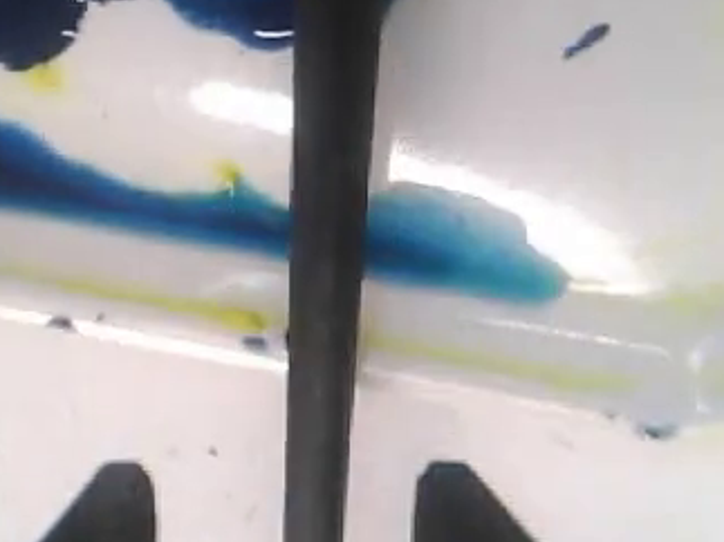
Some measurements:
The camera is separated from pixel [711, 404] by 177 mm.
The estimated depth of pixel [303, 536] from the camera is 201 mm.
The camera is separated from pixel [205, 346] by 183 mm.
Pixel [590, 249] lies at a distance from pixel [205, 346] of about 64 mm.
Pixel [303, 536] and pixel [339, 178] sit about 71 mm from each other.
From pixel [362, 122] to pixel [341, 61] it is 10 mm.
Along the camera's viewing axis, pixel [362, 122] is 167 mm out.
Pixel [339, 178] sits 168 mm from the camera.
